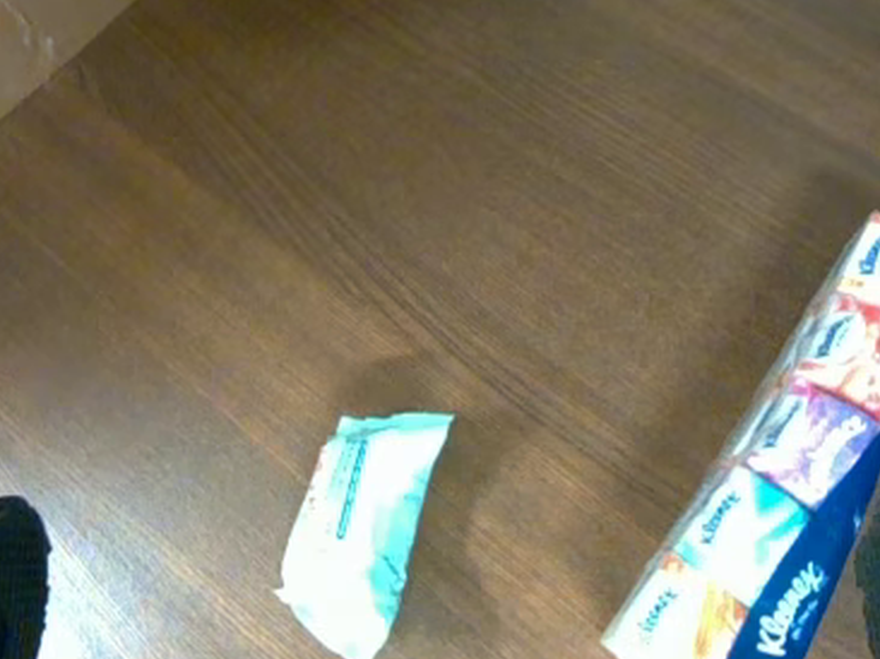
For someone standing across from the camera and looking straight back at it, is the small teal-and-white packet at (366, 530) to the right or left of the long Kleenex tissue pack?
a: right
b: left
a
Trimming one side off the image so that the long Kleenex tissue pack is cut out, which side goes, the left or right?
a: left
b: right
b
